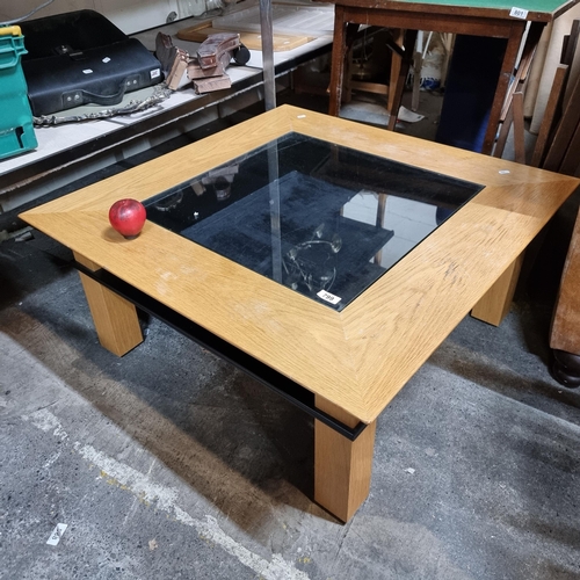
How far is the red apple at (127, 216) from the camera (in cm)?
125.8
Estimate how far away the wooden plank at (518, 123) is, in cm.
206.1
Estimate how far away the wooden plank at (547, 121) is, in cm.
193.3
